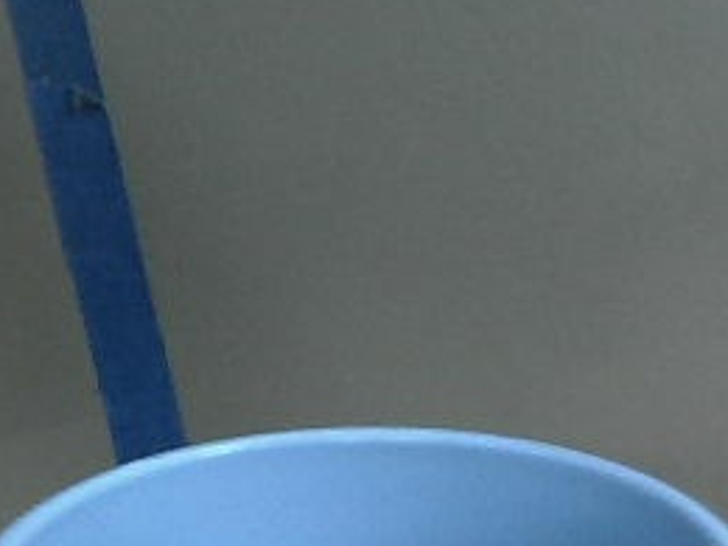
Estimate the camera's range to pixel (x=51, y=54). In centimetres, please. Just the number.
17.3
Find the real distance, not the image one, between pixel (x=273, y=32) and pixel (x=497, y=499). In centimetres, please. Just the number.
7.0
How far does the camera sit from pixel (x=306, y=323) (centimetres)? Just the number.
18.1
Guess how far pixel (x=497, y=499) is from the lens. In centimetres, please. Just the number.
17.8
